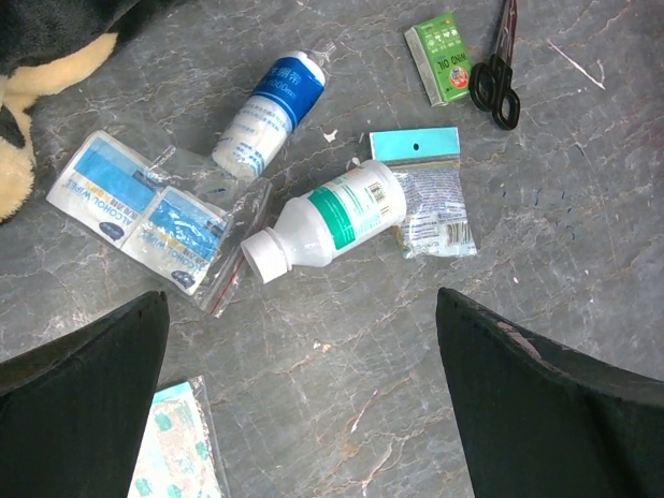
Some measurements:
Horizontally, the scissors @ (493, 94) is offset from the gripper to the right.
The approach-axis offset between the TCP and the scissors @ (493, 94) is 22 centimetres.
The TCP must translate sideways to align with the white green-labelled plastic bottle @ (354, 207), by 3 centimetres right.
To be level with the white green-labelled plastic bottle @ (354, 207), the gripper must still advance 11 centimetres.
